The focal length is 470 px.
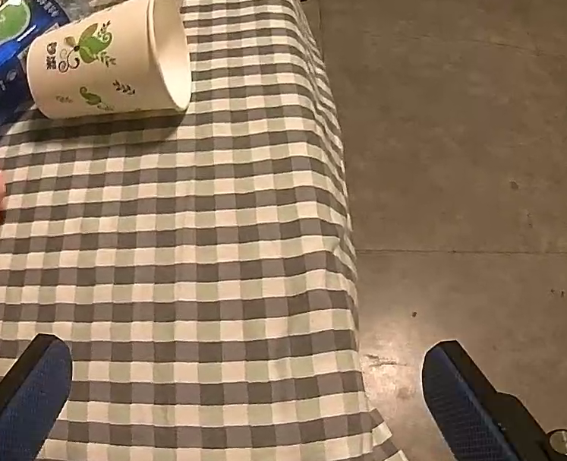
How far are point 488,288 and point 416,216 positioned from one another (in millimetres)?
185

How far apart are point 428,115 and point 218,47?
2.465 feet

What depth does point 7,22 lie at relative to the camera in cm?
22.1

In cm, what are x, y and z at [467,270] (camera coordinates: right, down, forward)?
(32.4, 7.2, 77.5)

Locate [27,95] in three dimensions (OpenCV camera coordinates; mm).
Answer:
(-161, -85, 255)

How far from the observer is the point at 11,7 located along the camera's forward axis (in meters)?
0.223

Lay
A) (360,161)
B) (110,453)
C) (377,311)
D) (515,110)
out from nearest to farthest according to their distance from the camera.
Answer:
(110,453) → (377,311) → (360,161) → (515,110)

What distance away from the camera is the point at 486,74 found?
101.3cm

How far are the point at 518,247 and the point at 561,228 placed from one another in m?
0.124

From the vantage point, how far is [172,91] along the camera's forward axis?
0.800 ft

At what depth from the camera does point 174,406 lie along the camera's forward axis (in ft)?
0.601

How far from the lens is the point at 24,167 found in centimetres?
24.3

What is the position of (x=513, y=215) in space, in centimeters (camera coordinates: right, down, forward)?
(44.7, -2.6, 83.0)

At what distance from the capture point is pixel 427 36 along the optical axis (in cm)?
107.0

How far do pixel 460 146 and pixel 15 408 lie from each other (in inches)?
37.35

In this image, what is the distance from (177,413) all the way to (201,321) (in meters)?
0.042

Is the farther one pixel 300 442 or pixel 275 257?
pixel 275 257

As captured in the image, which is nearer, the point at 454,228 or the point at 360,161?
the point at 454,228

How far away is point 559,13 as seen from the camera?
3.867 feet

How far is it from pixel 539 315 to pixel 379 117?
0.503m

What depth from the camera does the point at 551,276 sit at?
768 mm

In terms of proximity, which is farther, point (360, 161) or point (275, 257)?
point (360, 161)

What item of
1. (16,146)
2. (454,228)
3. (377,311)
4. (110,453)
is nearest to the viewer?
(110,453)
